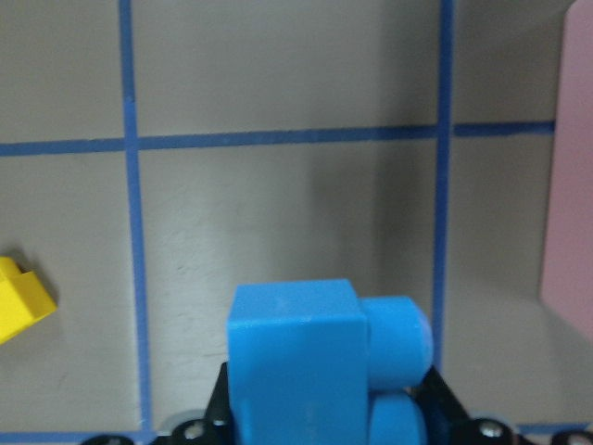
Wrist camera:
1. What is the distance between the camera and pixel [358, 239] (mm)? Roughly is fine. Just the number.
337
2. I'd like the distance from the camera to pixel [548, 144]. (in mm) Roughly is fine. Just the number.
323
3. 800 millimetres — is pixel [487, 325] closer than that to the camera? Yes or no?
Yes
